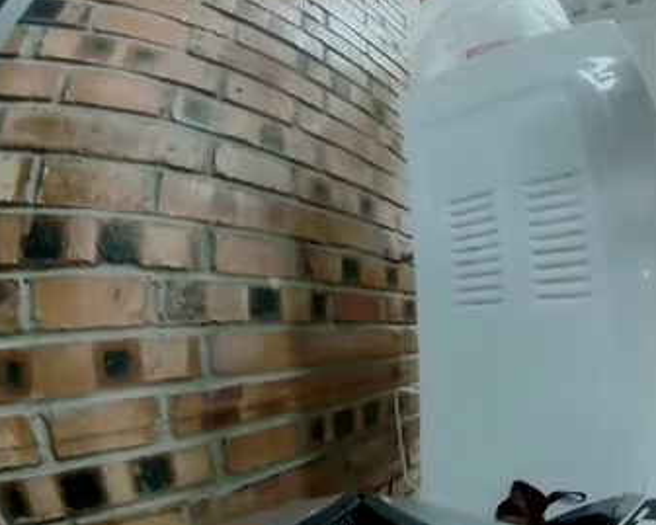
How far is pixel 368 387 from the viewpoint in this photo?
1.464 ft

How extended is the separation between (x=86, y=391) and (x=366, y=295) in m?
0.40

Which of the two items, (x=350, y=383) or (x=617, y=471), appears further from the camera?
(x=350, y=383)

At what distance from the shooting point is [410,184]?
35.1 centimetres

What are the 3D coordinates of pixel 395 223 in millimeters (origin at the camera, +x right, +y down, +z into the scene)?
(130, -79, 584)

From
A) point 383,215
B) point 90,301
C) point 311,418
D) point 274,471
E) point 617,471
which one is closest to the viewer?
point 617,471

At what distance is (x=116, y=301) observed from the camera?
0.26 meters

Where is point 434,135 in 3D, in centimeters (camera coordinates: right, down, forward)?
(11.9, -15.3, 33.7)

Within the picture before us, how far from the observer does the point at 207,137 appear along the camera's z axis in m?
0.36

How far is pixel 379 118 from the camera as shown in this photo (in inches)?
24.43

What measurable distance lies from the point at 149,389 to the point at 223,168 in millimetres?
267

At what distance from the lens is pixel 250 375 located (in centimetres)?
32.8

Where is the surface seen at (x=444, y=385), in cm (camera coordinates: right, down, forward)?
(12.4, 12.6, 27.7)

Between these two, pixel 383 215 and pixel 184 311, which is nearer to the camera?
pixel 184 311

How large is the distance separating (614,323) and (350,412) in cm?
36.5

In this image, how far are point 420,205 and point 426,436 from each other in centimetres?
26.6

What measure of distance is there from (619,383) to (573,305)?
0.257ft

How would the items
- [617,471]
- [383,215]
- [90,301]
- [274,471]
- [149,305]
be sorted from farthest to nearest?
1. [383,215]
2. [274,471]
3. [149,305]
4. [90,301]
5. [617,471]

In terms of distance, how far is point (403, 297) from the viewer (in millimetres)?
556

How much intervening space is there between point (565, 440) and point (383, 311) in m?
0.36

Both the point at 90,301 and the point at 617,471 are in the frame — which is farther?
the point at 90,301

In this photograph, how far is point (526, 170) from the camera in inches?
10.07

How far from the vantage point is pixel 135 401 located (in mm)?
242
